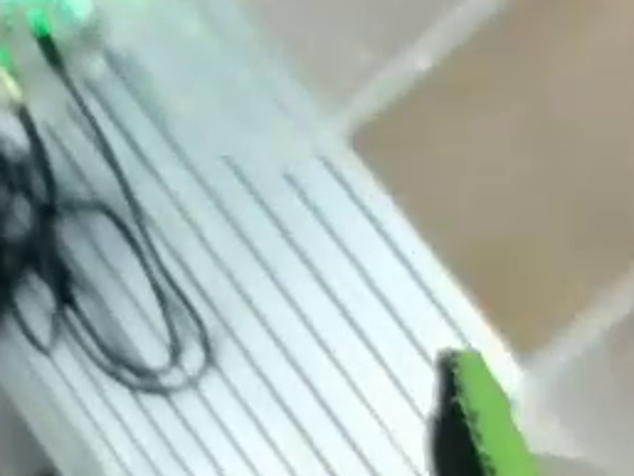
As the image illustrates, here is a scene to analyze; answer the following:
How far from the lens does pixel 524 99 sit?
0.394 m

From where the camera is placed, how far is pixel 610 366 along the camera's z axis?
0.402 meters

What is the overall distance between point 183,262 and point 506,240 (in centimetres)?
32.1

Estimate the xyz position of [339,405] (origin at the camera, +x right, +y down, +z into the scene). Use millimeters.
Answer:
(18, 121, 642)

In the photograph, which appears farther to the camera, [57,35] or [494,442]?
[57,35]

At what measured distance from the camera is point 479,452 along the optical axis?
0.408 feet

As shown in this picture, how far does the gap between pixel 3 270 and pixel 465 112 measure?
48.0cm

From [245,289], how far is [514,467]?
0.540m

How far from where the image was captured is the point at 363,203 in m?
0.603

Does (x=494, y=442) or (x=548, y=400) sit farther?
(x=548, y=400)

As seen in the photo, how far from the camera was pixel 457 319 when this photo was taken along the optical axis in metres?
0.590

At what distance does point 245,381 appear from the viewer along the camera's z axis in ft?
2.210

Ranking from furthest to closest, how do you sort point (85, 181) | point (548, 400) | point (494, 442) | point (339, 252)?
point (85, 181) → point (339, 252) → point (548, 400) → point (494, 442)

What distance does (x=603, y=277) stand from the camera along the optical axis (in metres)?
0.395

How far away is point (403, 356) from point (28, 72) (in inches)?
13.67

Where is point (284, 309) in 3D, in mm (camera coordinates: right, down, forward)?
(-22, 52, 645)

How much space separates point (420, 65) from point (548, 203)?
87 mm

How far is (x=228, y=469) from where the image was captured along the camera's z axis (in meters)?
0.700

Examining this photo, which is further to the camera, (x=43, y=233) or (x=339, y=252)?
(x=43, y=233)

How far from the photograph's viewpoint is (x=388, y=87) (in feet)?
1.383

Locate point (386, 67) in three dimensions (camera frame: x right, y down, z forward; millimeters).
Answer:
(34, -80, 420)

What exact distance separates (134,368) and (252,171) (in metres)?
0.207

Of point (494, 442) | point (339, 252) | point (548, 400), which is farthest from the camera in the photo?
point (339, 252)
